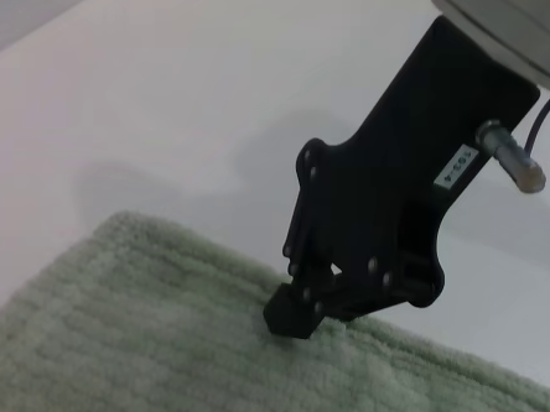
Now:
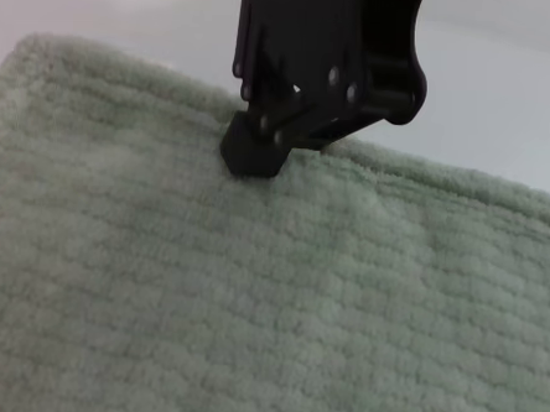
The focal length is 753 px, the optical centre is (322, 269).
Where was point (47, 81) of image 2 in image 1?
[132, 248]
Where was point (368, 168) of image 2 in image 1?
[385, 344]
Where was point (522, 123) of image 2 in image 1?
[513, 320]
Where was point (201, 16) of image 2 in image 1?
[256, 208]
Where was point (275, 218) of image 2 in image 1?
[306, 377]
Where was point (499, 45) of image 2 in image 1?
[496, 254]
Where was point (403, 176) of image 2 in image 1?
[413, 353]
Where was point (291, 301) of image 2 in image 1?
out of view
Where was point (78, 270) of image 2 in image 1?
[142, 404]
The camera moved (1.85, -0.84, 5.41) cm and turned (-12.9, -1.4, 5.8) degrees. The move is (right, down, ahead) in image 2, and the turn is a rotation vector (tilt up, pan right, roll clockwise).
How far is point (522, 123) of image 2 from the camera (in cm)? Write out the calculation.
In image 1: (513, 320)
Lens distortion: small
Without the rotation = (513, 320) rotated by (12.9, 1.4, -5.8) degrees = (531, 128)
Disparity in x = 531 - 522 = 9 px, too small to triangulate
Estimated depth ≈ 31.1 cm
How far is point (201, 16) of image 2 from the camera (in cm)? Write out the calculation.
In image 1: (256, 208)
Lens distortion: small
Without the rotation = (256, 208) rotated by (12.9, 1.4, -5.8) degrees = (257, 38)
Disparity in x = 257 - 201 = 56 px
Pixels from centre = 257 - 322 = -65 px
Depth = (focal length * move right - pixels from centre * move ahead) / disparity = (753 * 1.85 - (-65) * 5.41) / 56 = (1393.05 - (-351.65)) / 56 = 1744.7 / 56 = 31.2 cm
